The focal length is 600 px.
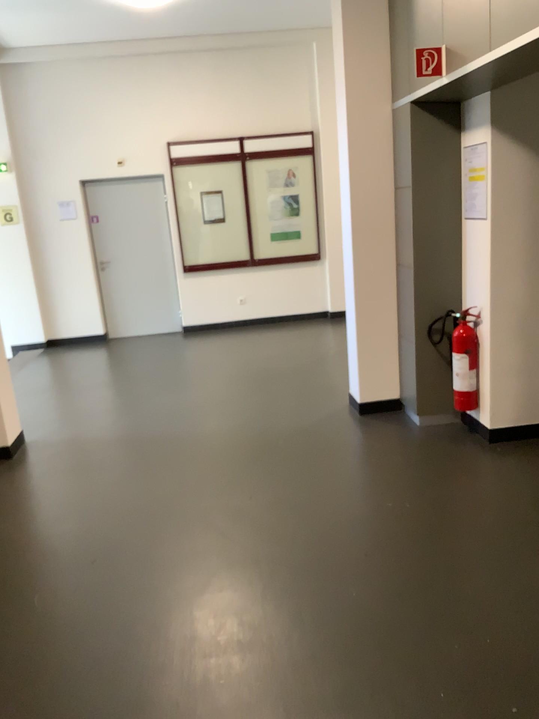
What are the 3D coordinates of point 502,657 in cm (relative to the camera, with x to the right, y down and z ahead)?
(80, 104, 206)

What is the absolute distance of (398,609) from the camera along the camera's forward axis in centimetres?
232

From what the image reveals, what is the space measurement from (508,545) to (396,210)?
89.8 inches

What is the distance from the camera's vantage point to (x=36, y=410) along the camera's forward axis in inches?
196

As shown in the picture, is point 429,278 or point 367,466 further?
point 429,278

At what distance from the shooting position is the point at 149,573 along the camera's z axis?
106 inches

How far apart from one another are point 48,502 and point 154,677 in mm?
1612

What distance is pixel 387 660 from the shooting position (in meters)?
2.09

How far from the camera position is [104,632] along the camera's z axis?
7.68ft

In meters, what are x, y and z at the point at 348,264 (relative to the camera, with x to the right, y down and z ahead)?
(0.56, -0.61, 4.22)

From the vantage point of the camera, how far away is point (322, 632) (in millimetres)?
2240

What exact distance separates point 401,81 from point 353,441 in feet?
7.42

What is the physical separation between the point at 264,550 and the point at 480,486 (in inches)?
49.2

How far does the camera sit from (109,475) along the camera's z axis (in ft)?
12.3

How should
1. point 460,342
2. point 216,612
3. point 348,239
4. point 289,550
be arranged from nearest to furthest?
1. point 216,612
2. point 289,550
3. point 460,342
4. point 348,239

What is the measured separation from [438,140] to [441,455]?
193 cm

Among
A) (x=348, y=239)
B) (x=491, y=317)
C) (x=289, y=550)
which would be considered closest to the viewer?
(x=289, y=550)

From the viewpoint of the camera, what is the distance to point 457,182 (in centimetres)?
376

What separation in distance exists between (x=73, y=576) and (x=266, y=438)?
172cm

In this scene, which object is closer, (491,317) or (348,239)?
(491,317)

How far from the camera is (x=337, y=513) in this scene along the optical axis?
3.06 metres

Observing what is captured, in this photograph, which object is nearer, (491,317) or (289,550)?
(289,550)

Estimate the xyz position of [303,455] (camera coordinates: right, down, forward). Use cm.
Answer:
(22, 65, 382)
